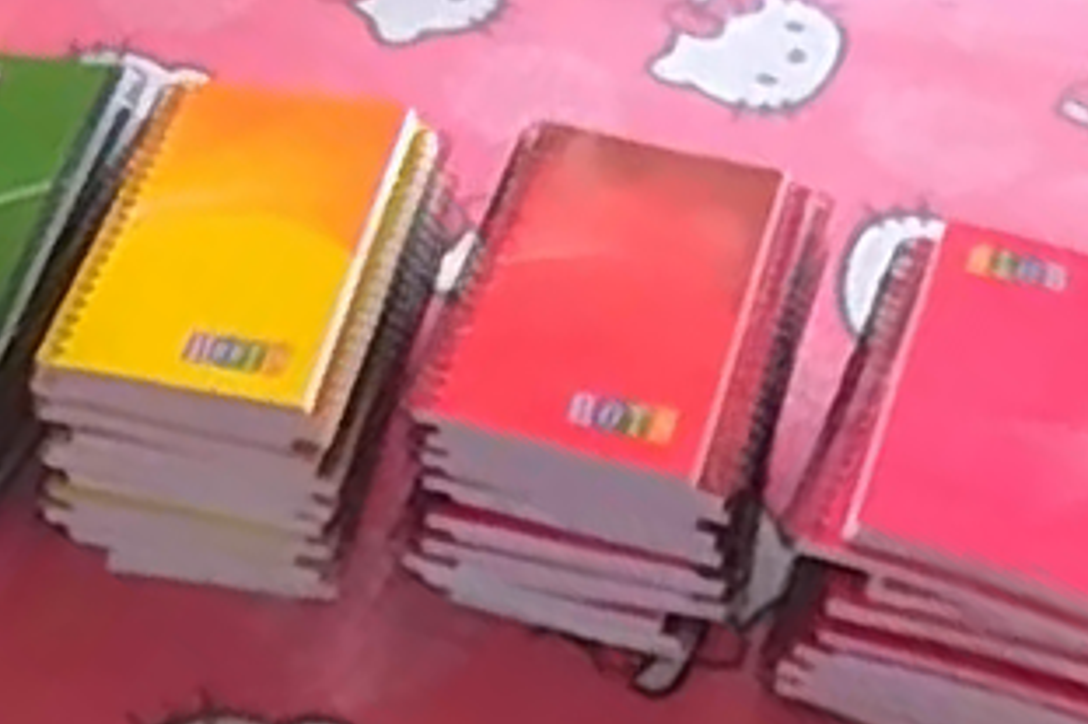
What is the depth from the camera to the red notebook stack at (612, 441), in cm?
60.8
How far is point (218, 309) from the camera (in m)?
0.584
